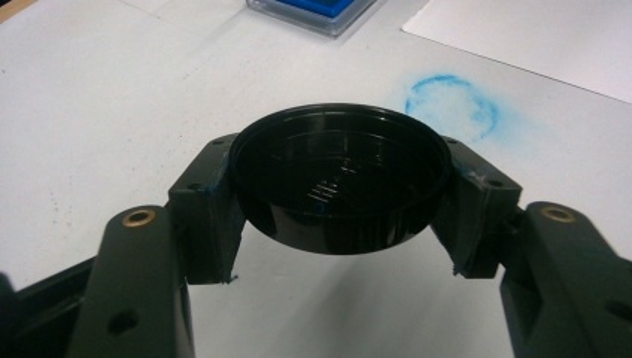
<question>Is distance camera to the spot at (428, 251) smaller than 0.1 metres? Format: JSON</question>
<answer>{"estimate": false}</answer>
<question>How far does the camera sit from the round black cap at (339, 179) (metres)? Format: JSON</question>
<answer>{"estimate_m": 0.103}</answer>
<question>Can you tell how far the white paper sheet at (544, 36) is from the camera (metres)? Format: JSON</question>
<answer>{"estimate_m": 0.184}</answer>
<question>From the camera, how far is the spot at (91, 234) (metres)? Format: JSON</question>
<answer>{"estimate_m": 0.162}</answer>
<question>Seen from the camera, which is farther off, the spot at (519, 182) or the spot at (509, 270)? Format: JSON</question>
<answer>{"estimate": "spot at (519, 182)"}</answer>
<question>Distance of the spot at (321, 282) from the lens (metres)? Format: JSON</question>
<answer>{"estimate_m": 0.133}</answer>
